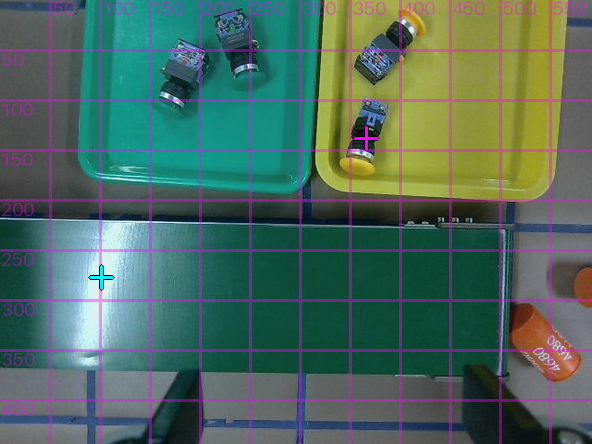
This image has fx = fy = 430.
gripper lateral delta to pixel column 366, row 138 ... 0.060 m right
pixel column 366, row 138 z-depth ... 0.455 m
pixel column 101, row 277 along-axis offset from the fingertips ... 0.268 m
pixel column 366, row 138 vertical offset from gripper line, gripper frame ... 0.113 m up
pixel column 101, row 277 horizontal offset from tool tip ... 0.209 m left
